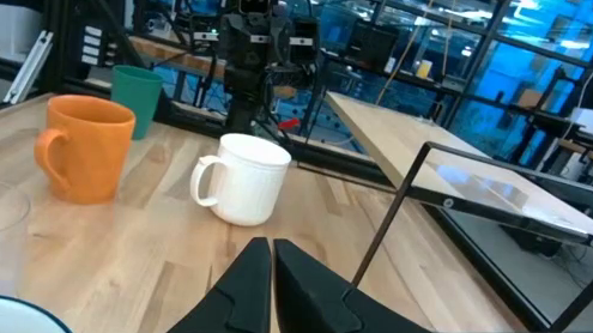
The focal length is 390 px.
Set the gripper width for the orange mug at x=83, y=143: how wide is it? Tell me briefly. Just about 0.087 meters.
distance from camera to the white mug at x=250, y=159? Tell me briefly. Approximately 0.420 meters.
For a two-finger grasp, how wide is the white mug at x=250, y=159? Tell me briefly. Best guess: 0.100 meters.
